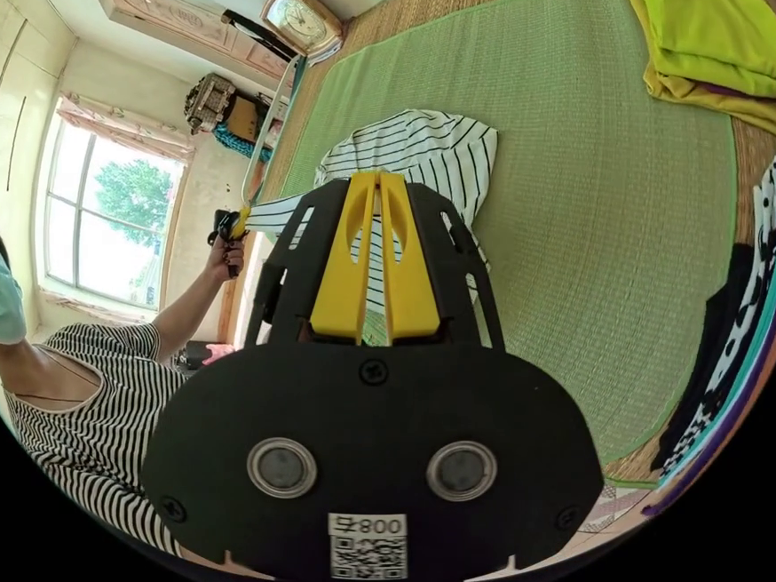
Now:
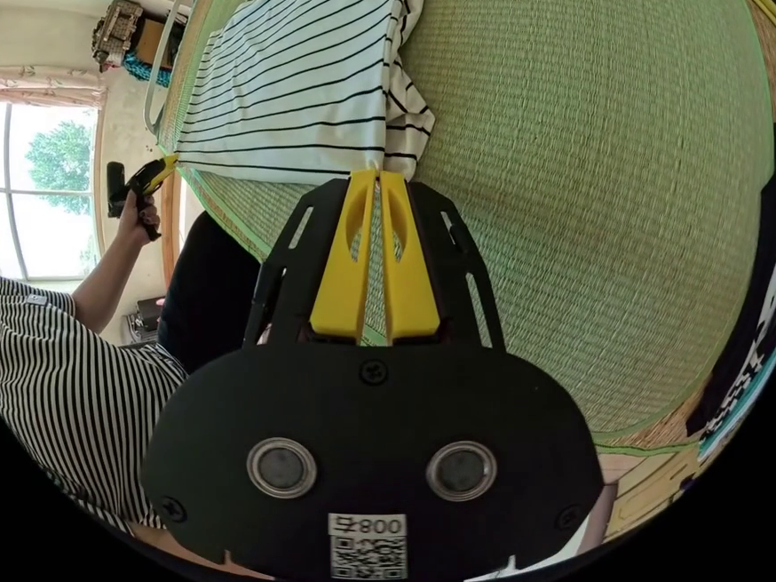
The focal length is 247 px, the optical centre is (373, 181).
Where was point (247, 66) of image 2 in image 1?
hidden
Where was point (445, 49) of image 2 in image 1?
[498, 222]
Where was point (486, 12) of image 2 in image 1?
[524, 200]
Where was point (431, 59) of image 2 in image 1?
[490, 227]
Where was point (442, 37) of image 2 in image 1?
[497, 213]
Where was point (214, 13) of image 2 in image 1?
[316, 125]
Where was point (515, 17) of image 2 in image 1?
[540, 205]
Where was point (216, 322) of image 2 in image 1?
hidden
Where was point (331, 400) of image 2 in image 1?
on the gripper
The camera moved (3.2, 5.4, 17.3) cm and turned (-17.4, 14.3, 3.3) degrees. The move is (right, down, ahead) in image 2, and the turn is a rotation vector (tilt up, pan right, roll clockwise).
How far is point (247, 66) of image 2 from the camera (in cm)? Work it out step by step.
Same point in image 1: hidden, so can't triangulate
Depth by eye ≈ 34.1 cm
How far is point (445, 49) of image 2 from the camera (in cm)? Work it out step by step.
Same point in image 1: (498, 222)
Lens distortion: too large to triangulate
Depth by eye ≈ 18.2 cm
